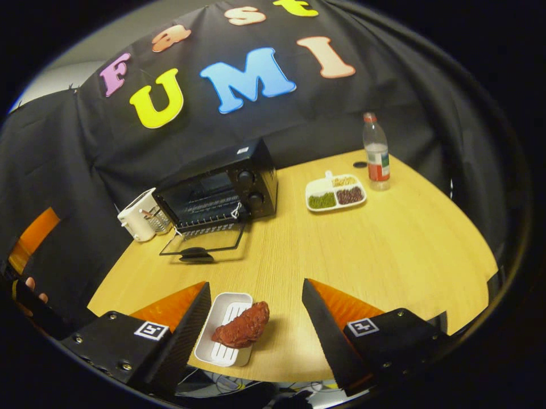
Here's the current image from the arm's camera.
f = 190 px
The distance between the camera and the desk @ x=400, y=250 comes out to 24.9 cm.
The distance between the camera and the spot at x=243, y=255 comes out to 37.8 cm.
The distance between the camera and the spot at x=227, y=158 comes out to 43.4 cm.
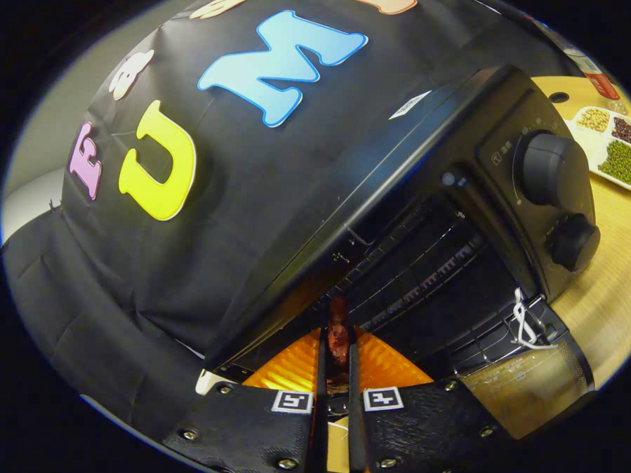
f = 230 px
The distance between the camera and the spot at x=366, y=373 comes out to 8.2 cm.
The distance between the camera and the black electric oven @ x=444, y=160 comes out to 7.1 cm.
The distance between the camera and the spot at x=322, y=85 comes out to 36.5 cm.
